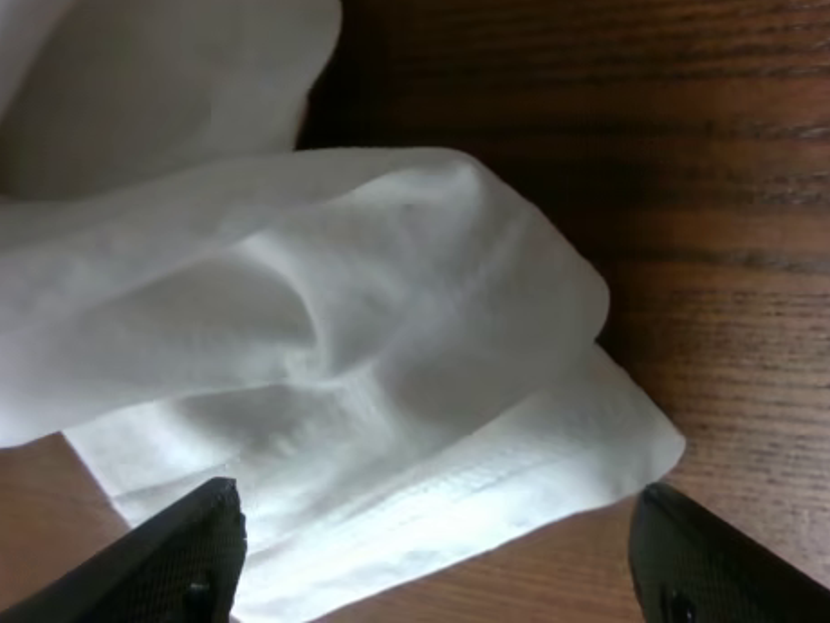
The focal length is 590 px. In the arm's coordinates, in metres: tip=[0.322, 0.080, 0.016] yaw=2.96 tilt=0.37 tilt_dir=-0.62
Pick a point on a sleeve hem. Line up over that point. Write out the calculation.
Sleeve hem: pixel (461, 461)
Spot straight below the gripper: (455, 478)
Gap right in the image ~ 0.000 m
Gap up in the image ~ 0.004 m
Image right, in the arm's axes = (cos(yaw), sin(yaw)) = (cos(2.96), sin(2.96)) = (-0.984, 0.181)
Image up, in the arm's axes = (-sin(yaw), cos(yaw)) = (-0.181, -0.984)
Move = gap right * image right + gap up * image up = 0.000 * (-0.984, 0.181) + 0.004 * (-0.181, -0.984) = (-0.001, -0.004) m
Target = tip + move = (0.322, 0.080) + (-0.001, -0.004) = (0.321, 0.076) m
Distance to move = sqrt((-0.001)**2 + (-0.004)**2) = 0.004 m
Already lined up (within 0.02 m)? 0.004 < 0.02, so yes
